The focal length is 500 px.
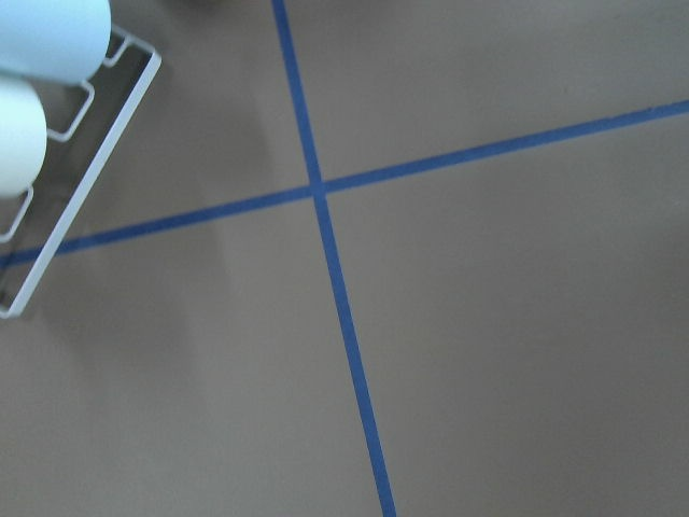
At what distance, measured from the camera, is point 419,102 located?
39.3 centimetres

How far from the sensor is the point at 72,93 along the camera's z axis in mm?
391

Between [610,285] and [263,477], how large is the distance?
0.992 ft

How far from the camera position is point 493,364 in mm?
381

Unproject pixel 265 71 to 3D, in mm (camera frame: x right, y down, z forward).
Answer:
(-63, -150, 395)

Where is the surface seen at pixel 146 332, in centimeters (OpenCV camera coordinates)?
(-15.2, 5.4, 38.4)

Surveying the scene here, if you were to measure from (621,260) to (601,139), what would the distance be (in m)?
0.095

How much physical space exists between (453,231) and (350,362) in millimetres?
129

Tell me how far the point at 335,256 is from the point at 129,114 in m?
0.195

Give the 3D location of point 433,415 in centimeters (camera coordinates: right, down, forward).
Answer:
(6.7, 11.6, 37.9)

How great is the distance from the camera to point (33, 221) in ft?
1.271

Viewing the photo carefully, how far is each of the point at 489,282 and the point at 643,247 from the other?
0.402ft

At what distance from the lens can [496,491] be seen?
1.233 feet

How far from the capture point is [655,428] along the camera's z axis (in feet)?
1.239

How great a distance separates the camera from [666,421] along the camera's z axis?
0.378 m

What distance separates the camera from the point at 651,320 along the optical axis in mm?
383

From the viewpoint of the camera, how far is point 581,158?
15.36 inches

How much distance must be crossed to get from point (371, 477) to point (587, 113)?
12.85 inches
